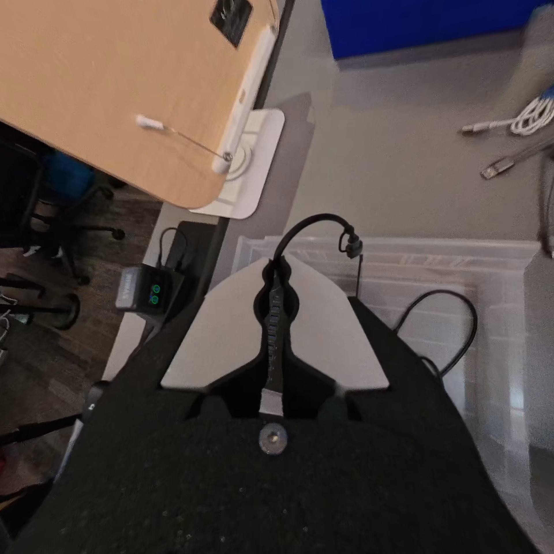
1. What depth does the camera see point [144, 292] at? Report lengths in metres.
Around 0.360m.
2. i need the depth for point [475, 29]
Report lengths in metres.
Its depth is about 0.336m.
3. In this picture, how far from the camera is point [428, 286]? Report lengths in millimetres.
About 296mm.
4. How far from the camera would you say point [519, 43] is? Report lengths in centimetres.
It's roughly 32.2cm from the lens.
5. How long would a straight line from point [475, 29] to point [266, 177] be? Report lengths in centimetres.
Just about 36.5cm.
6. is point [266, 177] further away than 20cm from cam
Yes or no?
yes
